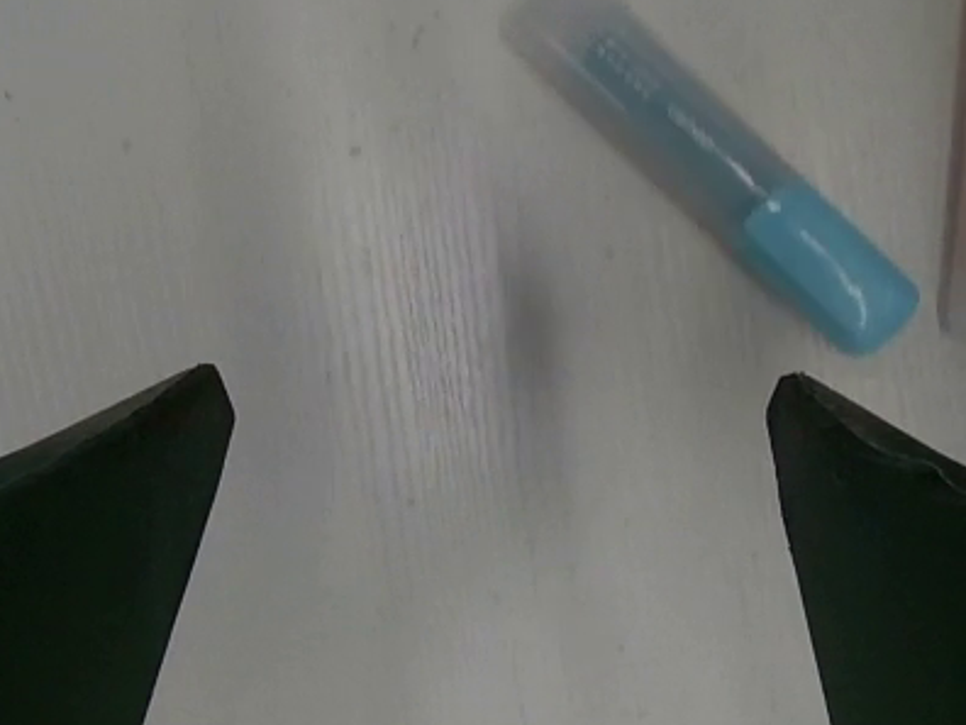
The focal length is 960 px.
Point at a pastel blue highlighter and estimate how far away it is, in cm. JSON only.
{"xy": [708, 157], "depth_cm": 22.6}
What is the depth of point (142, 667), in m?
0.119
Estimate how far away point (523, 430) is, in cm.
25.3
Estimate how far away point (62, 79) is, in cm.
26.3
